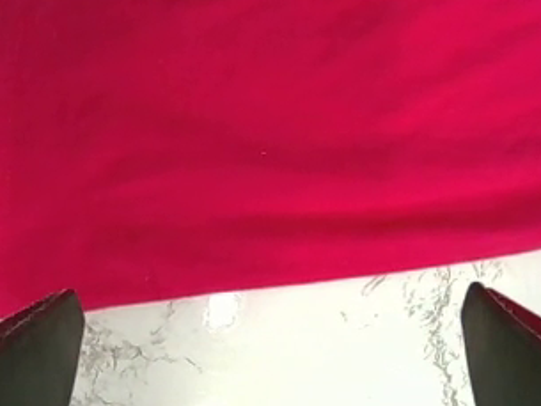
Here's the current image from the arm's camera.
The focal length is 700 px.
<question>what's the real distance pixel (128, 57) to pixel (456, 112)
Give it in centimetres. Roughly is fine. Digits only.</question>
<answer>14</answer>
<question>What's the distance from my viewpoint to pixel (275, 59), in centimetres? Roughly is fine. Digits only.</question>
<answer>26</answer>
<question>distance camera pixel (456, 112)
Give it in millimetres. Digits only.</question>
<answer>291</answer>
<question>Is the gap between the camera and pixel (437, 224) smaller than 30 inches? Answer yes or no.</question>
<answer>yes</answer>
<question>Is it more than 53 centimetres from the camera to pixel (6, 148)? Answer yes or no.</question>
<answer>no</answer>
